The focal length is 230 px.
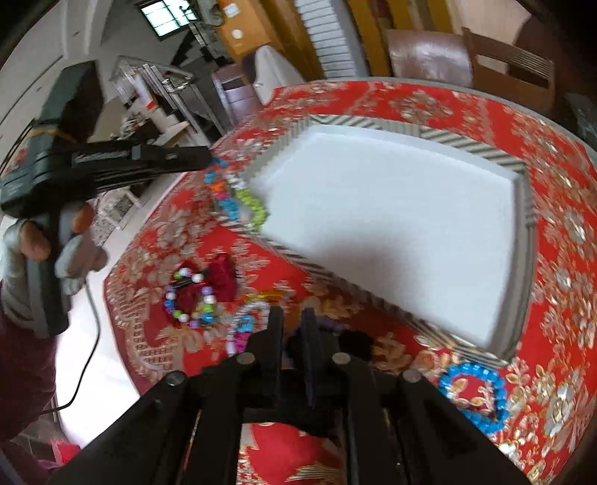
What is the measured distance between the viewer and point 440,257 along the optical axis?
0.167 metres

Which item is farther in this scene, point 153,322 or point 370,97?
point 370,97

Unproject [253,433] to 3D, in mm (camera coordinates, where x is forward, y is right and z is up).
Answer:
(145, -29, -147)

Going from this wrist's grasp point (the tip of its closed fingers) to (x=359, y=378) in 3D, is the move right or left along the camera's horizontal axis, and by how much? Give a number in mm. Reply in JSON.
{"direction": "right", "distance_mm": 23}

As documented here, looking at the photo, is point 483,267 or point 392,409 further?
point 483,267

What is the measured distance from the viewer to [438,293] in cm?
15.3

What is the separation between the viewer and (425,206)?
19.8 cm

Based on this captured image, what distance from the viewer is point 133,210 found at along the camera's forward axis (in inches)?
102.94

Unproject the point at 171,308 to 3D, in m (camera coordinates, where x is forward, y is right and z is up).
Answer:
(0.232, -0.133, -0.060)

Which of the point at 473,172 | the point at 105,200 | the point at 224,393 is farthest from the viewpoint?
the point at 105,200

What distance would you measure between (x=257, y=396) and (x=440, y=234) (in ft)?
0.652

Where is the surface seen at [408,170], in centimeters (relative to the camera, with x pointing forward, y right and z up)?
(23.1, 14.2, 10.0)

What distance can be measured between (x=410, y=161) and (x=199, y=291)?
298 mm

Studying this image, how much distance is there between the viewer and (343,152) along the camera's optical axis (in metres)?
0.289

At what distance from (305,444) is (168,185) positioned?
299.2 cm

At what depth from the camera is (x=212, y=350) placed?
20.3 centimetres

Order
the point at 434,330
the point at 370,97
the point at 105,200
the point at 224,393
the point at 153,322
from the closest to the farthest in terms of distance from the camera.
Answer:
1. the point at 224,393
2. the point at 434,330
3. the point at 153,322
4. the point at 370,97
5. the point at 105,200

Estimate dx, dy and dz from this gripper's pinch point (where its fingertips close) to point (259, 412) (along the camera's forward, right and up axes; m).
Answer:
(0.001, -0.021, -0.072)

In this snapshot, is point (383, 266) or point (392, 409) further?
point (383, 266)

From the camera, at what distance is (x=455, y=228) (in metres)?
0.174

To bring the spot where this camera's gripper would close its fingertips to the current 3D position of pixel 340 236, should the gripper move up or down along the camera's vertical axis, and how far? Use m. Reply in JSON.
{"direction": "up", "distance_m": 0.055}

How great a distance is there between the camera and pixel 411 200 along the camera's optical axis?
0.208 metres

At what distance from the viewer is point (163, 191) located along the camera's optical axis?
2459 mm

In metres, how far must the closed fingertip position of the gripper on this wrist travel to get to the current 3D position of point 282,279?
0.091

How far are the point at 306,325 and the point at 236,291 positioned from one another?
14.1 cm

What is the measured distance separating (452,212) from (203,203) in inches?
13.97

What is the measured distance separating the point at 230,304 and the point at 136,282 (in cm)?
21.3
